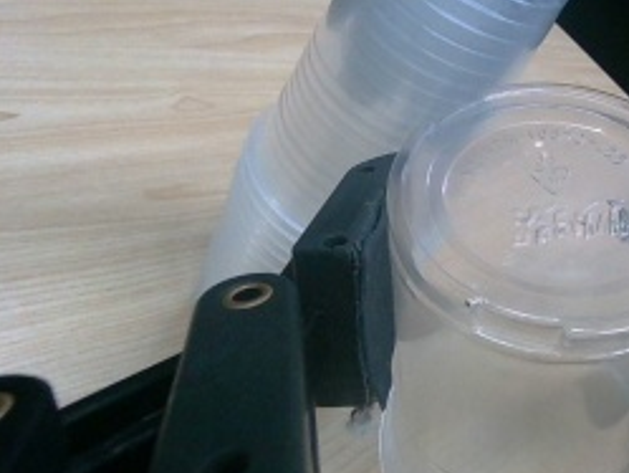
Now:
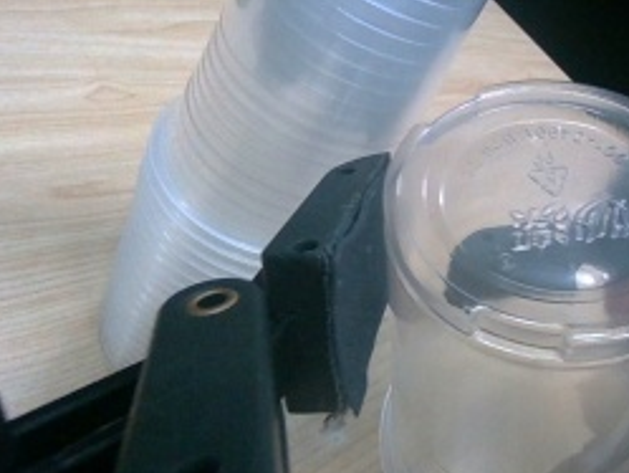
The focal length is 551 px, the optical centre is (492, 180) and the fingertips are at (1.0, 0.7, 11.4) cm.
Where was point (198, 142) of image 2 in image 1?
[289, 146]
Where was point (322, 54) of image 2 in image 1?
[407, 68]
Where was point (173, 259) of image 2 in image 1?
[262, 252]
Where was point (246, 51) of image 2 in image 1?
[338, 66]
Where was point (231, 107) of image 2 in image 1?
[321, 115]
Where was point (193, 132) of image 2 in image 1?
[285, 137]
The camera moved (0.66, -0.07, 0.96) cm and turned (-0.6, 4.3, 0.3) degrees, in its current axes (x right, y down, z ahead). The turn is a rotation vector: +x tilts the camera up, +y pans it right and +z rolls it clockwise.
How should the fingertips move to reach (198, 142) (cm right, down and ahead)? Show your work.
Match in image 1: (289, 146)
Lens distortion: small
Corrected for the turn = (289, 146) rotated by (0.6, -4.3, -0.3) degrees = (240, 140)
Disparity in x = 240 − 198 = 42 px
Pixels from centre = 240 − 492 = -252 px
Depth = (focal length × move right − pixels from centre × move ahead) ÷ disparity = (551 × 0.66 − (-252) × 0.96) ÷ 42 = (363.66 − (-241.92)) ÷ 42 = 605.58 ÷ 42 = 14.4 cm
Right of the camera = (x − centre x) × depth ÷ focal length = (198 − 492) × 14.4 ÷ 551 = -7.7 cm
Down from the camera = (y − centre y) × depth ÷ focal length = (142 − 180) × 14.4 ÷ 551 = -1.0 cm
Offset = (right, down, depth) − fingertips = (-7.7, -1.0, 14.4) − (1.0, 0.7, 11.4) = (-8.7, -1.7, 3.0) cm
Would the fingertips close on that exact spot? no
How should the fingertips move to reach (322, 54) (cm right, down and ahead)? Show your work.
Match in image 1: (407, 68)
Lens distortion: small
Corrected for the turn = (407, 68) rotated by (0.6, -4.3, -0.3) degrees = (363, 61)
Disparity in x = 363 − 322 = 41 px
Pixels from centre = 363 − 492 = -129 px
Depth = (focal length × move right − pixels from centre × move ahead) ÷ disparity = (551 × 0.66 − (-129) × 0.96) ÷ 41 = (363.66 − (-123.84)) ÷ 41 = 487.5 ÷ 41 = 11.9 cm
Right of the camera = (x − centre x) × depth ÷ focal length = (322 − 492) × 11.9 ÷ 551 = -3.7 cm
Down from the camera = (y − centre y) × depth ÷ focal length = (54 − 180) × 11.9 ÷ 551 = -2.7 cm
Offset = (right, down, depth) − fingertips = (-3.7, -2.7, 11.9) − (1.0, 0.7, 11.4) = (-4.7, -3.4, 0.5) cm
Would the fingertips close on that exact spot? no
